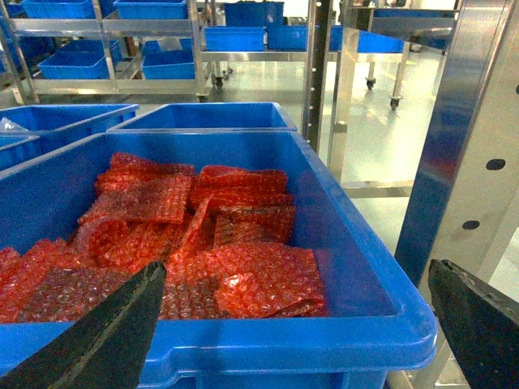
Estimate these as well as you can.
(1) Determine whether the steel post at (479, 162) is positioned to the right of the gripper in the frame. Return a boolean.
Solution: True
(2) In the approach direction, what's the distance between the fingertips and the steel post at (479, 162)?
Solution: Approximately 12.7 cm
